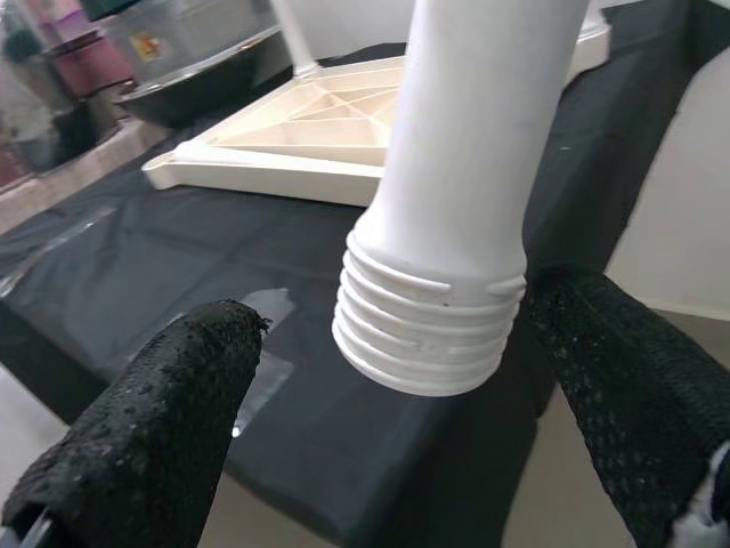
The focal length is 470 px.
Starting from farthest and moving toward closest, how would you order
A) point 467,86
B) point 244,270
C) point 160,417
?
point 244,270 → point 467,86 → point 160,417

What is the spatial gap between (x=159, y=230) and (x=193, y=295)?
0.198m

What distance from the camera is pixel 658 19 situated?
0.588 meters

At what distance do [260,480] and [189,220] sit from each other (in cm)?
39.6

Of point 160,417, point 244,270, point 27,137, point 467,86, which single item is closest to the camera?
point 160,417

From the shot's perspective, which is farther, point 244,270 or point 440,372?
point 244,270

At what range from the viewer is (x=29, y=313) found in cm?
51.0

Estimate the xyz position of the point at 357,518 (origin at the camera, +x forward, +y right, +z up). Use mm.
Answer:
(201, -5, -105)

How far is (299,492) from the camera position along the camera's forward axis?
8.78 inches

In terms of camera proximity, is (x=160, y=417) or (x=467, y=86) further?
(x=467, y=86)

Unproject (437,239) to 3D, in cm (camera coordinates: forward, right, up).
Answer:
(9.4, 1.4, 0.7)

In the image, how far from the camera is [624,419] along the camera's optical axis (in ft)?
0.232

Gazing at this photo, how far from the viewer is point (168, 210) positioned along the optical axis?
1.995 feet

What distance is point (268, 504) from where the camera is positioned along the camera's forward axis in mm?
227

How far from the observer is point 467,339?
0.324 feet

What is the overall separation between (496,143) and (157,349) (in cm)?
6.8

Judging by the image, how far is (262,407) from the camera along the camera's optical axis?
276 millimetres

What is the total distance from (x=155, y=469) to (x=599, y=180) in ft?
1.334

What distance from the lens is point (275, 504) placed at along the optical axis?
0.224 meters

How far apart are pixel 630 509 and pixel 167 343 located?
0.076 meters

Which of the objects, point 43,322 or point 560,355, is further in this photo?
point 43,322

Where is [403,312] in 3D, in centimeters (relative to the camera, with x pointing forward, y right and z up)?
(9.8, 0.7, -0.8)

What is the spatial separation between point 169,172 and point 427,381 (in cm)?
62.8
